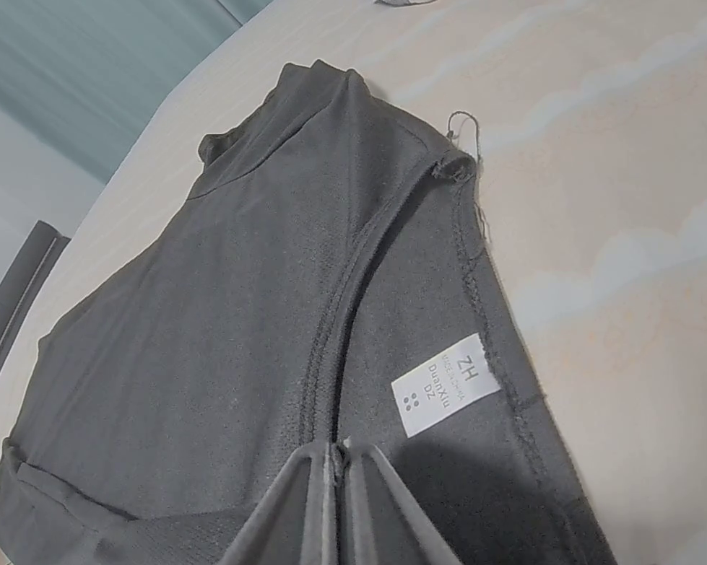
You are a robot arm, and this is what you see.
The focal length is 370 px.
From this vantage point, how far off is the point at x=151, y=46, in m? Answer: 1.394 m
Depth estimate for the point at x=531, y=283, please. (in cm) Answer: 11.0 cm
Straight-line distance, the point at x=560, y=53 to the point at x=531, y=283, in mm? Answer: 121 mm
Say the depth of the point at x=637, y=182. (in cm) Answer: 10.1 cm
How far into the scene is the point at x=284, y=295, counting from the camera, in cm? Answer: 17.1 cm
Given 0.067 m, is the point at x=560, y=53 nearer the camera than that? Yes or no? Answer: No
